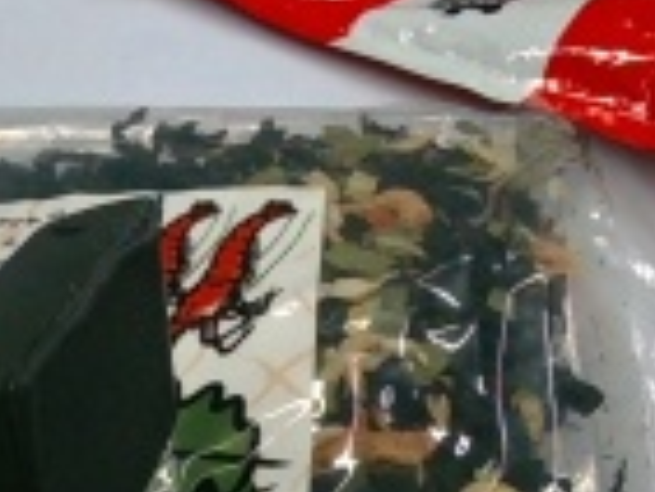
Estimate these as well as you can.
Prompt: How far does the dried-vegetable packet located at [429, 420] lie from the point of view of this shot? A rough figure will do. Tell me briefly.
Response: The distance from the camera to the dried-vegetable packet located at [429, 420] is 167 millimetres.

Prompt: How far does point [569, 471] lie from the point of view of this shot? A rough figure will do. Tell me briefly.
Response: The distance from the camera to point [569, 471] is 165 millimetres.

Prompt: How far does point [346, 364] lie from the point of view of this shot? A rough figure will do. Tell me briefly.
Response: The distance from the camera to point [346, 364] is 173 millimetres.

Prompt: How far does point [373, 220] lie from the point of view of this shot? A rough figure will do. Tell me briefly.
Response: The distance from the camera to point [373, 220] is 204 millimetres.

